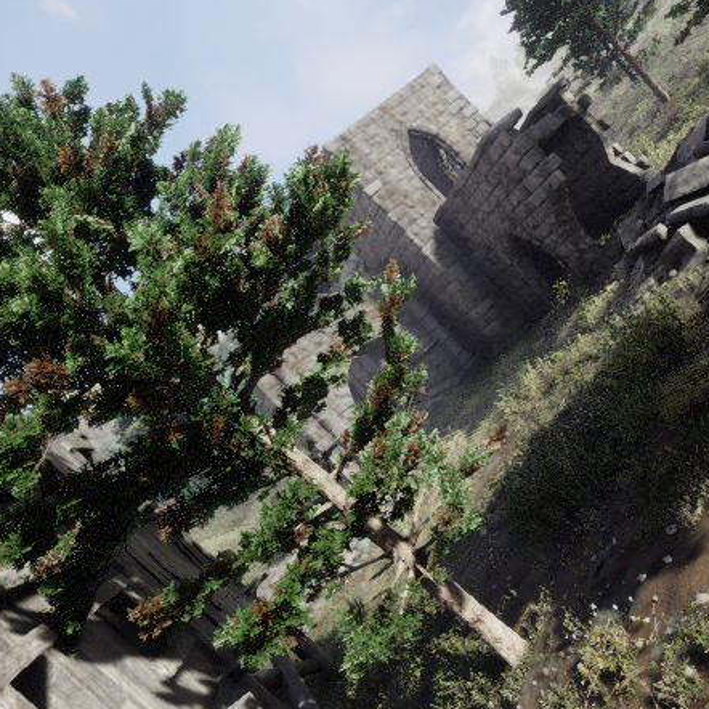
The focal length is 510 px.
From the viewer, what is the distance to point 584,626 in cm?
576

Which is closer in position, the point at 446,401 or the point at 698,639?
the point at 698,639

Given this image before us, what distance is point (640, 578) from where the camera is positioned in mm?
5226

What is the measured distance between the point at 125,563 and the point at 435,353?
14.1 meters

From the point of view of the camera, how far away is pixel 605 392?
30.2 feet

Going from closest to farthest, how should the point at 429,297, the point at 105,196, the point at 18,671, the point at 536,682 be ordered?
1. the point at 18,671
2. the point at 105,196
3. the point at 536,682
4. the point at 429,297

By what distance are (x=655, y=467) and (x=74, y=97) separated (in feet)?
26.3

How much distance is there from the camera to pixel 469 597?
6.57 metres

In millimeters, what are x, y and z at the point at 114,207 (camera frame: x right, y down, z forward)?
(-2469, -1541, 5659)

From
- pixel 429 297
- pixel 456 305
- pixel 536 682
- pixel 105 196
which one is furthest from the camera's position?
pixel 429 297

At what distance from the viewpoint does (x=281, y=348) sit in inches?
279

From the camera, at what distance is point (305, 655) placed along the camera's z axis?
40.4ft

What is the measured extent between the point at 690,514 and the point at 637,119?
2231 cm

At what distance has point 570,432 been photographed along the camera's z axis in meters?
9.27

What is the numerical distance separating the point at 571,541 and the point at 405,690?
149 inches

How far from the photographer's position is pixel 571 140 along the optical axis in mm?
15345

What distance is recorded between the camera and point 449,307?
1967 centimetres

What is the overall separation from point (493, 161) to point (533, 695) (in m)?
12.6

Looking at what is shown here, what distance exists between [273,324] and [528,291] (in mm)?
12265

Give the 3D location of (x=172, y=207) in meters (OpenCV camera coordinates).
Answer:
(-1.66, -1.37, 4.99)

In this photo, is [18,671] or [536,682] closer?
[18,671]

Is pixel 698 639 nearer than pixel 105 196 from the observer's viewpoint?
Yes

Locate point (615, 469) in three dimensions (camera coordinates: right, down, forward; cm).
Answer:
(404, 177, 755)
